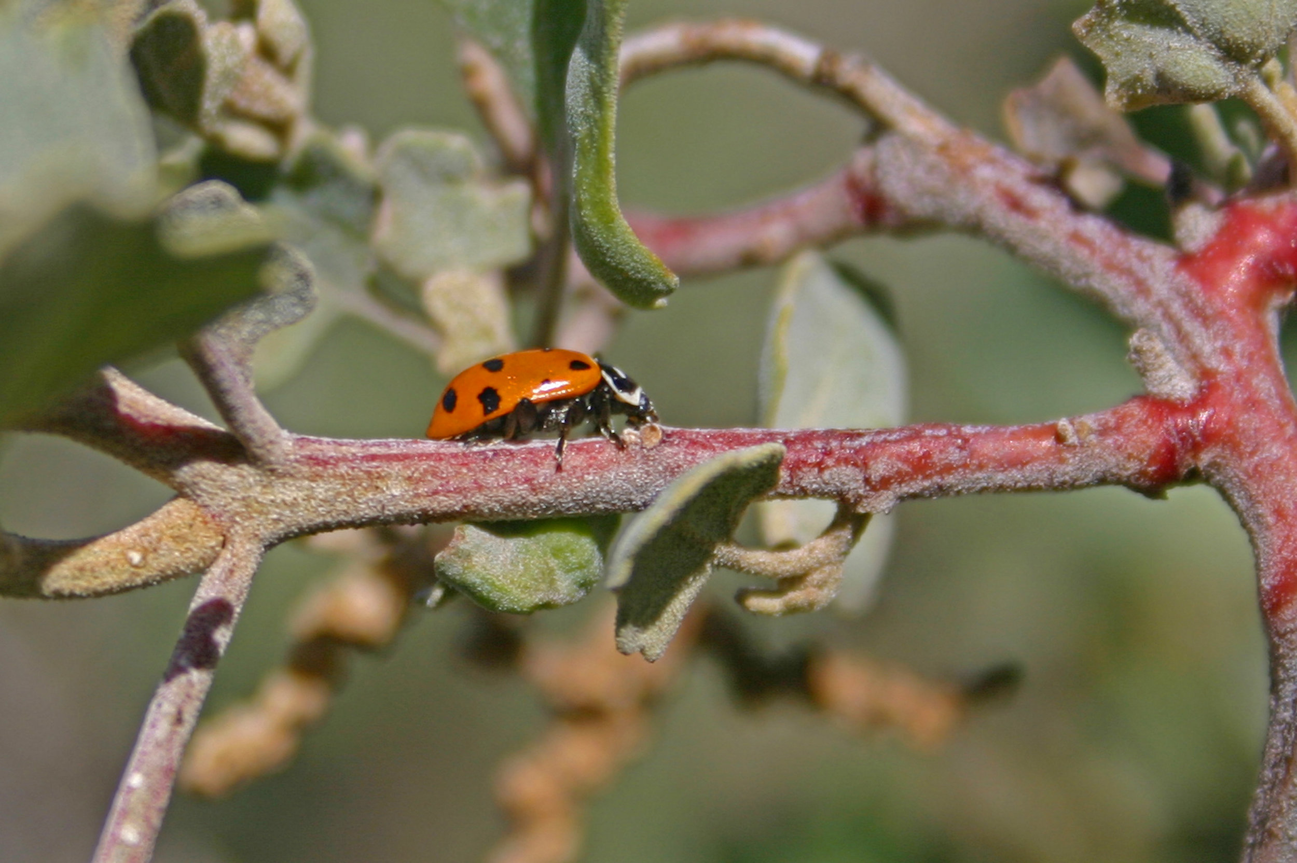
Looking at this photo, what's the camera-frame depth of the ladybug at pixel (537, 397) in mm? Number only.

42

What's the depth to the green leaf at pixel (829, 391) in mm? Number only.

46

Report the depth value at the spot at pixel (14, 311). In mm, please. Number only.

27

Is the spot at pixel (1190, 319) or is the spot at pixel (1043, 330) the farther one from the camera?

spot at pixel (1043, 330)

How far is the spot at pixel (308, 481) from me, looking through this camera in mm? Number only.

34

